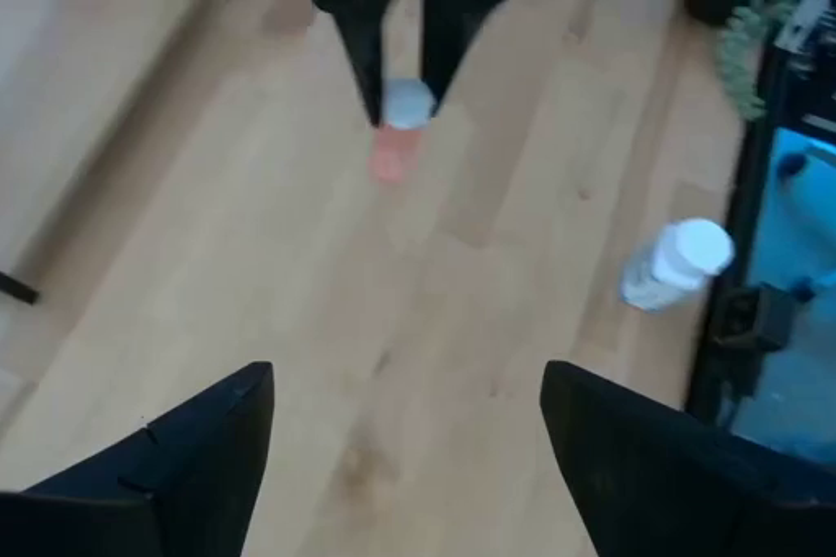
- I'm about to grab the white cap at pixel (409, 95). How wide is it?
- 2.4 cm
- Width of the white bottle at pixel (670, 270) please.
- 4.6 cm
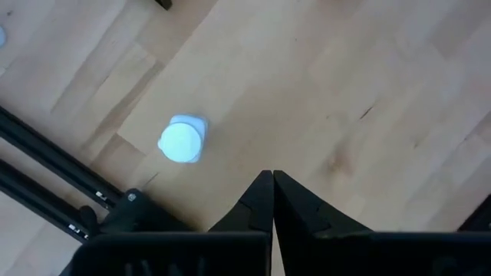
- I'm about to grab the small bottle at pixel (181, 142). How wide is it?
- 4.0 cm
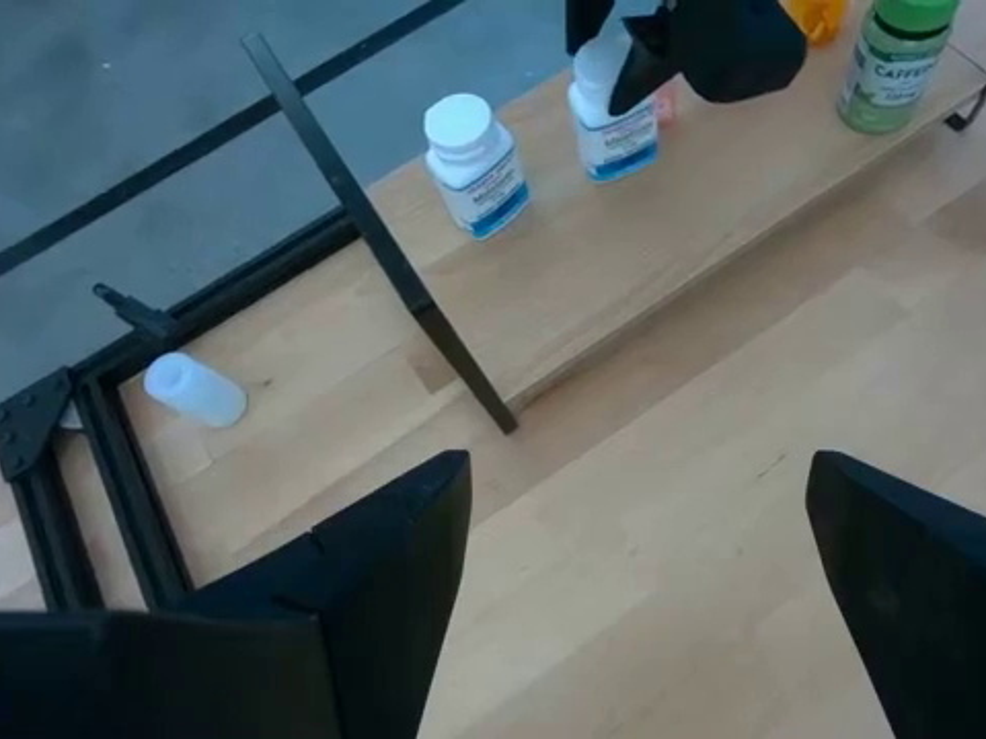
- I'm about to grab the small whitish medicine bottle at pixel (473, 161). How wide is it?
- 5.1 cm
